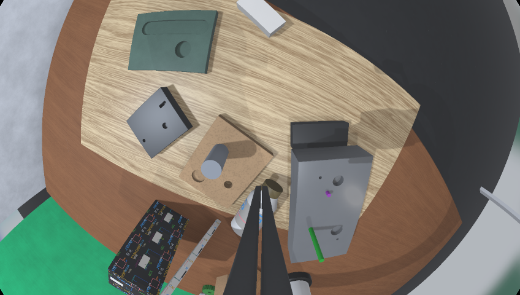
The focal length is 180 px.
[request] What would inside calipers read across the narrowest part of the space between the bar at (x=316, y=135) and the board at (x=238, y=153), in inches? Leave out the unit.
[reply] 1.1
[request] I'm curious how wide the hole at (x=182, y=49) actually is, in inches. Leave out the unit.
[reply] 0.9
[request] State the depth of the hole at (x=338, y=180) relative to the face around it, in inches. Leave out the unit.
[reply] 0.4
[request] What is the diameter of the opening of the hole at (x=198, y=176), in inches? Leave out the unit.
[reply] 0.8
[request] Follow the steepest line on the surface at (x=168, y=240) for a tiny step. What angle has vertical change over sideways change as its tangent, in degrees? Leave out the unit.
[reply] 90
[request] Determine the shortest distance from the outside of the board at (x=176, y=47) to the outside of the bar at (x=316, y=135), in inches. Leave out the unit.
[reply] 5.2
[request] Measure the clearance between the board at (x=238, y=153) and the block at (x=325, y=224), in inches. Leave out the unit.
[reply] 1.1
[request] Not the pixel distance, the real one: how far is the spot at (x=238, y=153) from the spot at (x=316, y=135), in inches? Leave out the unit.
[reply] 4.3
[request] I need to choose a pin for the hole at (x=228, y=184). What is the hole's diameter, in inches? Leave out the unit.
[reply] 0.5
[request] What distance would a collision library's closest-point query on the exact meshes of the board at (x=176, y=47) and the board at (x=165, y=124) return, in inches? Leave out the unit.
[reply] 0.9
